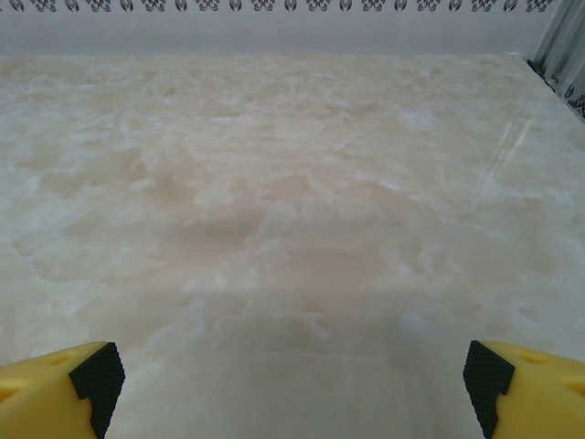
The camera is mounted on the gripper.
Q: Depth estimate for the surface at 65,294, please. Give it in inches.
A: 7.7 inches
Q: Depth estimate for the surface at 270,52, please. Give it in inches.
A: 16.0 inches
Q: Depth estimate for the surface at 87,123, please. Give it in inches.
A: 12.2 inches
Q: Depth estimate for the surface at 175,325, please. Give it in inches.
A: 7.3 inches
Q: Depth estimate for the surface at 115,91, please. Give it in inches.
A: 13.6 inches
